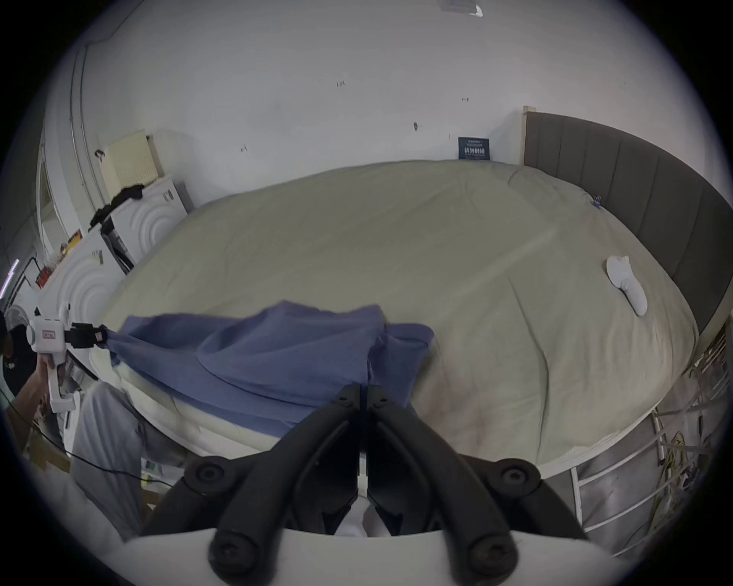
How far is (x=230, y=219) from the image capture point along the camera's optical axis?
685mm

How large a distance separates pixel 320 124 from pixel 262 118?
350 millimetres

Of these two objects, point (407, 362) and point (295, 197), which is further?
point (295, 197)

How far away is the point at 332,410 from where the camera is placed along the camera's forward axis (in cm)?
7.8

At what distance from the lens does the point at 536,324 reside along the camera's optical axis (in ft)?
0.703

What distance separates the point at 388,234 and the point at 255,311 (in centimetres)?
26.7

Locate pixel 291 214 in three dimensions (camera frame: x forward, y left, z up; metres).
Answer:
(0.562, 0.211, 0.222)

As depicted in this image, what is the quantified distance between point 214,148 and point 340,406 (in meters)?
1.597

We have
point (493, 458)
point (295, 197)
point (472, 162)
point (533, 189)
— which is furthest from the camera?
point (472, 162)

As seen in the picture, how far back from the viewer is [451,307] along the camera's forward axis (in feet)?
0.845

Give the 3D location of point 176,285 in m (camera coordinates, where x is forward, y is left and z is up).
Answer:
(0.414, 0.487, 0.021)

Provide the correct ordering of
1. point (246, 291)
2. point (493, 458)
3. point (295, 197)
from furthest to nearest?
1. point (295, 197)
2. point (246, 291)
3. point (493, 458)

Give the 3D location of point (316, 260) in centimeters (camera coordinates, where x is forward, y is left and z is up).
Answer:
(36.9, 8.7, 5.7)

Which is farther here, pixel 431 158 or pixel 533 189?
pixel 431 158

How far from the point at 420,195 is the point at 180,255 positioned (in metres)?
0.786

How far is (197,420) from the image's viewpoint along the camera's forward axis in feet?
0.614

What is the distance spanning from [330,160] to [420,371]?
3.834 feet

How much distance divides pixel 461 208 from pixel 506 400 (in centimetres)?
41.2

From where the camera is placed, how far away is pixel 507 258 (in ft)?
0.995

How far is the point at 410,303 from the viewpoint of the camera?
27.1 centimetres

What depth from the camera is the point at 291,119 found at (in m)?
0.859

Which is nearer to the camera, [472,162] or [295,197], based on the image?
[295,197]

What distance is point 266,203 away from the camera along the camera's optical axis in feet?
2.403
